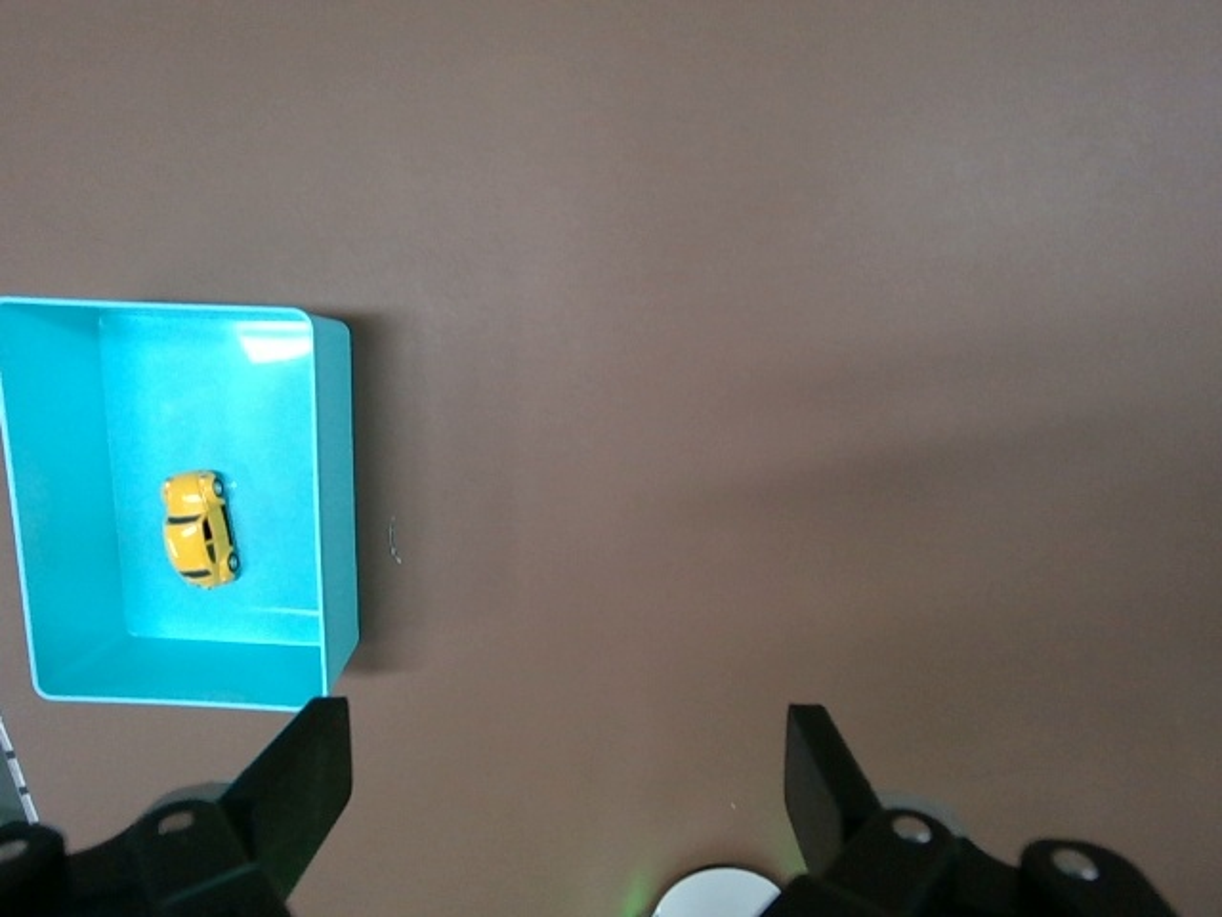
Roughly how far is the yellow beetle car @ (201, 553) from the teal bin @ (125, 396) in the actual scene in meters? Return JSON.
Answer: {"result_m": 0.158}
What's the overall length of the yellow beetle car in meters? Return JSON.
Answer: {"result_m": 0.103}
camera to the yellow beetle car distance pls
Use meters. Return JSON.
Answer: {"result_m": 0.642}
